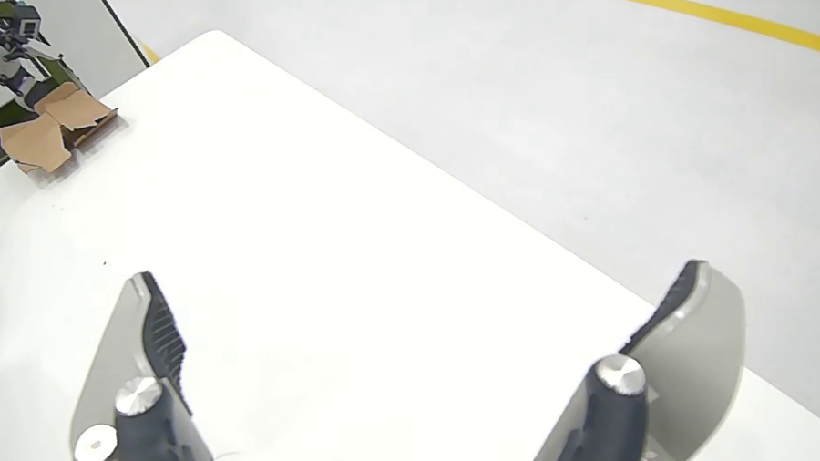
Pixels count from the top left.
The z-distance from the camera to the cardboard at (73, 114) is 60.4 cm.
